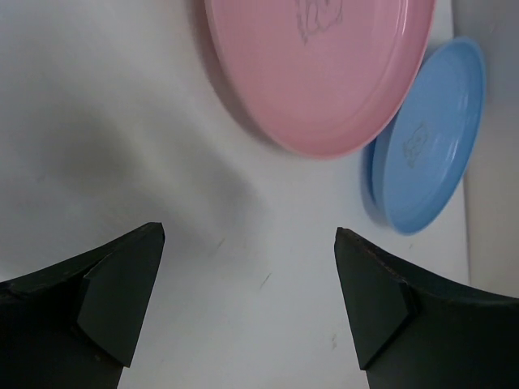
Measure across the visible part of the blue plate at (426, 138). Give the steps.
Actual size ~ 19.5 cm
Opposite edges: (384, 214), (483, 55)
Size in the image = sqrt((483 - 384)**2 + (214 - 55)**2) = 187 px
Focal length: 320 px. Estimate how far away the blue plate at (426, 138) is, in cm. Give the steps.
Distance from the camera = focal length * actual size / size in the image = 320 * 19.5 / 187 = 33.4 cm
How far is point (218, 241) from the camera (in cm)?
21.7
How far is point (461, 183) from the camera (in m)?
0.485
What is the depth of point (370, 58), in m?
0.252
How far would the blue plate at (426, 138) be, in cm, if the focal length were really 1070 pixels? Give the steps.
Distance from the camera = focal length * actual size / size in the image = 1070 * 19.5 / 187 = 111.6 cm
